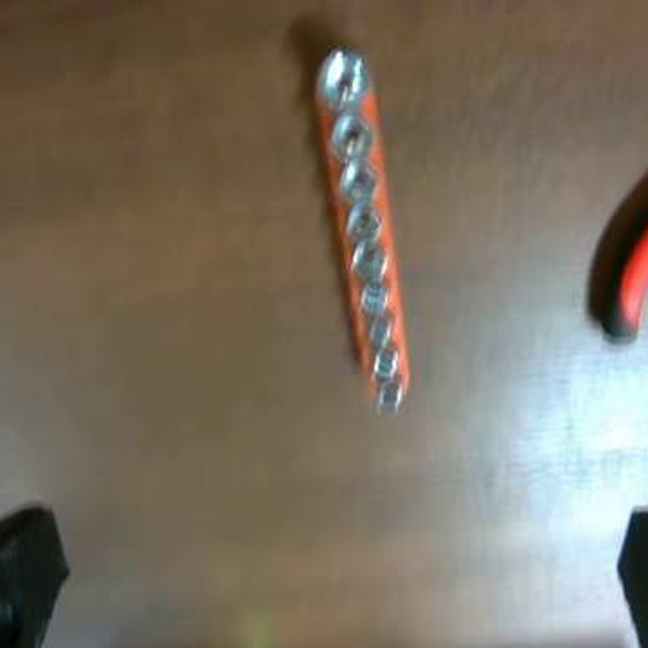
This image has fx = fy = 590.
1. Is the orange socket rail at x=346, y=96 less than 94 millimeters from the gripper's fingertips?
no
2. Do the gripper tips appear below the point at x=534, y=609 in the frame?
no
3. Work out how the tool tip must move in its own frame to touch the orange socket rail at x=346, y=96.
right 3 millimeters, then up 60 millimeters, then forward 115 millimeters
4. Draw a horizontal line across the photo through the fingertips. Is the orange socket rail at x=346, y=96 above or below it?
above
